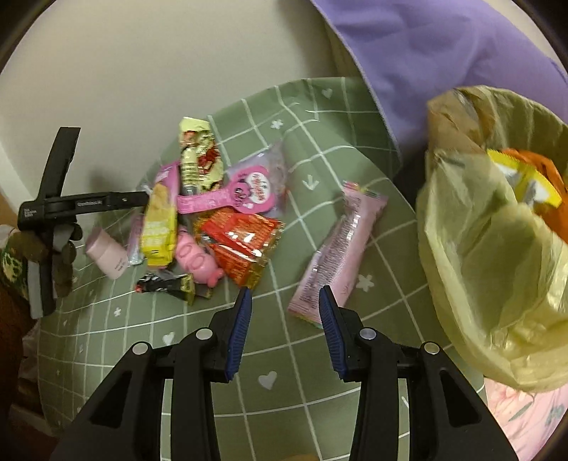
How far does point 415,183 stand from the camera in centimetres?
19.1

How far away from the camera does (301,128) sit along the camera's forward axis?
0.701 ft

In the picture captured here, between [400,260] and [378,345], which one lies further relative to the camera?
[400,260]

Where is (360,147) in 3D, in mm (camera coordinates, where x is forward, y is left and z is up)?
(256, -99, 117)

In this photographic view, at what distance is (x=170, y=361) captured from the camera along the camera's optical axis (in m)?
0.07

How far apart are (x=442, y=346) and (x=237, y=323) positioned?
0.14 metres

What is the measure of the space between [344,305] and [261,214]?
0.360 feet

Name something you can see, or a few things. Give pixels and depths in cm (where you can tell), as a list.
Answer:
- small pink jar (106,256): 22.8 cm
- purple cushion (443,53)
- red wrapper (241,241): 19.2 cm
- pale pink wrapper (337,255): 15.0 cm
- pink pig toy (195,262): 19.7 cm
- yellow trash bag (497,266)

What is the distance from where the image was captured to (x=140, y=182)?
0.28 metres

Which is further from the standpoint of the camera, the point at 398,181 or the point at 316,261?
the point at 398,181

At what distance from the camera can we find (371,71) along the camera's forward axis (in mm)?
169

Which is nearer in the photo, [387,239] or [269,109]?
[387,239]

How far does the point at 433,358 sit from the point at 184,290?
193 millimetres

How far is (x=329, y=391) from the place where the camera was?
124mm

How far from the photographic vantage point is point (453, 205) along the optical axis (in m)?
0.07

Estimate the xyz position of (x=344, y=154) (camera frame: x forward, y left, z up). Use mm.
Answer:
(194, -58, 80)

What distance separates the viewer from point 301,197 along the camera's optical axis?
0.636ft

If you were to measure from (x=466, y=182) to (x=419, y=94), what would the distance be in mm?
162
